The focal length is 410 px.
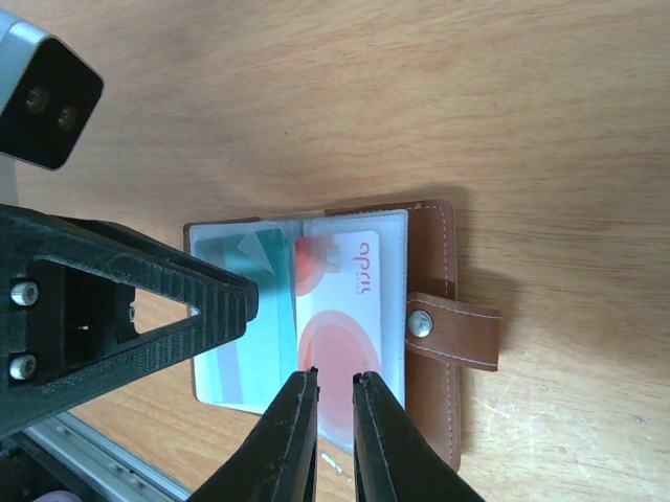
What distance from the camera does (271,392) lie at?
19.8cm

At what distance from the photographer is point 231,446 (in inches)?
9.05

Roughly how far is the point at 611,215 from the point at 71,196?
1.159 ft

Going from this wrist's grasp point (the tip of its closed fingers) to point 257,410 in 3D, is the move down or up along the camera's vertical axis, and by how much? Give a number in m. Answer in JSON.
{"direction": "down", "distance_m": 0.047}

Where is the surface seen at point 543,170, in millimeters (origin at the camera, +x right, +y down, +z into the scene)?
(74, -27, 142)

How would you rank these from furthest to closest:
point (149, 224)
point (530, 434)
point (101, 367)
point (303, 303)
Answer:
point (149, 224)
point (303, 303)
point (530, 434)
point (101, 367)

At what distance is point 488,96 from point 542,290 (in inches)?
2.88

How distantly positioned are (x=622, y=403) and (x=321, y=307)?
0.110 metres

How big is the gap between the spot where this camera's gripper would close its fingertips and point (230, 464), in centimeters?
4.1

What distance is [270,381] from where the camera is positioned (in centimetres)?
19.8

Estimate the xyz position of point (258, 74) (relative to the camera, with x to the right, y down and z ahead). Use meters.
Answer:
(-0.038, -0.090, 0.213)

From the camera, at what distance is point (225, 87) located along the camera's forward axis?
226 millimetres

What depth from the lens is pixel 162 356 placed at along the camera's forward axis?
127 mm

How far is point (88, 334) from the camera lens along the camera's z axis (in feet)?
0.541

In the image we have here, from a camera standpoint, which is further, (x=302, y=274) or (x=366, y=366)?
(x=302, y=274)

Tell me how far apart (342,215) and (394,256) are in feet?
0.123

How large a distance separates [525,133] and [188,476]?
0.860ft

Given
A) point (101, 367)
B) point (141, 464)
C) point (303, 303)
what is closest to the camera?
point (101, 367)

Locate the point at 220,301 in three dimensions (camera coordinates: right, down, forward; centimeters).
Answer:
(-3.6, 1.7, 13.3)

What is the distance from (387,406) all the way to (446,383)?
8.7cm

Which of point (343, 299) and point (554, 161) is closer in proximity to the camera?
point (554, 161)

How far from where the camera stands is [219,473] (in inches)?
2.19

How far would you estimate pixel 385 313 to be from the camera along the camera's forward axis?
5.76 inches

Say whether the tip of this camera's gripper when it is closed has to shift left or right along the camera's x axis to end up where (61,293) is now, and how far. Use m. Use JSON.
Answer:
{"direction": "left", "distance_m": 0.087}

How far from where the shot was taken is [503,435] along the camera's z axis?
15.1 cm

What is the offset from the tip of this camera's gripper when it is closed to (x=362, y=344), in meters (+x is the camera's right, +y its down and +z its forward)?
(0.011, 0.002, 0.059)

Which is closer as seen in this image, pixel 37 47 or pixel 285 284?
pixel 37 47
